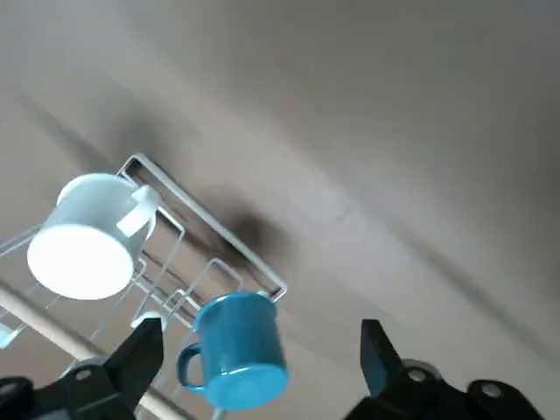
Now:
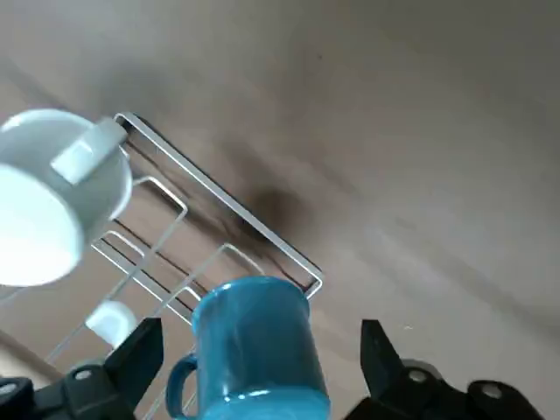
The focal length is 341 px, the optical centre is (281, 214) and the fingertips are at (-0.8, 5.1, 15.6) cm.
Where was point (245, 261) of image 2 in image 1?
[229, 272]
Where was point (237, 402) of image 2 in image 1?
[230, 376]
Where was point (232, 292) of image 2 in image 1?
[223, 303]
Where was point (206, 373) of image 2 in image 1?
[207, 357]
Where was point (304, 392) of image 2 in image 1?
[272, 367]
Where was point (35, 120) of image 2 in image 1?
[94, 183]
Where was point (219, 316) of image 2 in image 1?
[214, 319]
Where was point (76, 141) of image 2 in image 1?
[133, 208]
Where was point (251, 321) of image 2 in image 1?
[238, 322]
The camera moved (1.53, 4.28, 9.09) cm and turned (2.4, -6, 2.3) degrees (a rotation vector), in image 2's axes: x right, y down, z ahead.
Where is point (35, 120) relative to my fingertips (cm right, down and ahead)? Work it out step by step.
Match in image 1: (94, 183)
Lens distortion: small
With the camera's turn undone = (94, 183) rotated by (-2.4, 6, -2.3) degrees = (138, 205)
Disparity in x = 138 - 35 = 103 px
Pixels from centre = 138 - 281 = -143 px
Depth = (focal length × move right - pixels from centre × move ahead) / disparity = (341 × 1.53 - (-143) × 9.09) / 103 = (521.73 - (-1299.87)) / 103 = 1821.6 / 103 = 17.7 cm
Right of the camera ≈ -12.9 cm
Down from the camera ≈ -5.0 cm
From the fingertips = (right, down, depth) - fingertips = (-12.9, -5.0, 17.7) - (-0.8, 5.1, 15.6) = (-12.1, -10.1, 2.1) cm
Between the fingers? no
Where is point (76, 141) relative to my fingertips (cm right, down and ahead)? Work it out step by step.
Match in image 1: (133, 208)
Lens distortion: small
With the camera's turn undone = (133, 208) rotated by (-2.4, 6, -2.3) degrees = (174, 227)
Disparity in x = 174 - 76 = 98 px
Pixels from centre = 174 - 281 = -107 px
Depth = (focal length × move right - pixels from centre × move ahead) / disparity = (341 × 1.53 - (-107) × 9.09) / 98 = (521.73 - (-972.63)) / 98 = 1494.36 / 98 = 15.2 cm
Right of the camera = (x - centre x) × depth / focal length = (76 - 281) × 15.2 / 341 = -9.1 cm
Down from the camera = (y - centre y) × depth / focal length = (141 - 214) × 15.2 / 341 = -3.3 cm
From the fingertips = (right, down, depth) - fingertips = (-9.1, -3.3, 15.2) - (-0.8, 5.1, 15.6) = (-8.3, -8.4, -0.4) cm
Between the fingers? no
